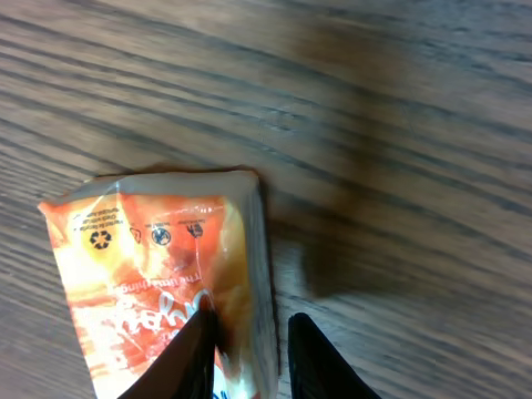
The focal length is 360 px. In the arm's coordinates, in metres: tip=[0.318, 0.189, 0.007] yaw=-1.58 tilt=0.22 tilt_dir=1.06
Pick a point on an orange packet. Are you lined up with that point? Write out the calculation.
Orange packet: at (159, 234)
Spot straight below the gripper: (254, 329)
Error right in the image ≈ -0.024 m
Error up in the image ≈ 0.026 m
Image right, in the arm's axes = (cos(yaw), sin(yaw)) = (cos(-1.58), sin(-1.58)) = (-0.009, -1.000)
Image up, in the arm's axes = (-sin(yaw), cos(yaw)) = (1.000, -0.009)
Move = error right × image right + error up × image up = -0.024 × (-0.009, -1.000) + 0.026 × (1.000, -0.009) = (0.026, 0.024) m
Goal = tip + move = (0.318, 0.189) + (0.026, 0.024) = (0.344, 0.213) m
Distance to move = √(0.026² + 0.024²) = 0.035 m
Lined up (within 0.02 m)? 0.035 ≥ 0.02, so no
